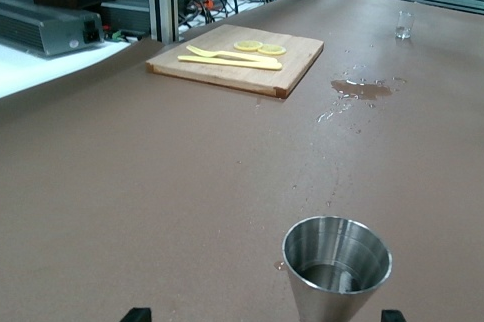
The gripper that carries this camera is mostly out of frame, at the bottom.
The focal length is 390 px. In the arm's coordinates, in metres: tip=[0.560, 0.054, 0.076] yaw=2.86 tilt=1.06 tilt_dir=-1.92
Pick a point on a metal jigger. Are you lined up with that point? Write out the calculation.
Metal jigger: pixel (336, 260)
Going straight down, the gripper lands: below the picture
Error right in the picture ≈ 0.033 m
Error up in the picture ≈ 0.031 m
Picture right, in the arm's axes = (cos(yaw), sin(yaw)) = (cos(2.86), sin(2.86)) = (-0.961, 0.278)
Picture up, in the arm's axes = (-sin(yaw), cos(yaw)) = (-0.278, -0.961)
Move = error right * picture right + error up * picture up = 0.033 * (-0.961, 0.278) + 0.031 * (-0.278, -0.961) = (-0.040, -0.021) m
New position = tip + move = (0.560, 0.054) + (-0.040, -0.021) = (0.520, 0.033) m
Distance to move = sqrt((-0.040)^2 + (-0.021)^2) = 0.045 m
Lined up (within 0.02 m)? 0.045 >= 0.02, so no
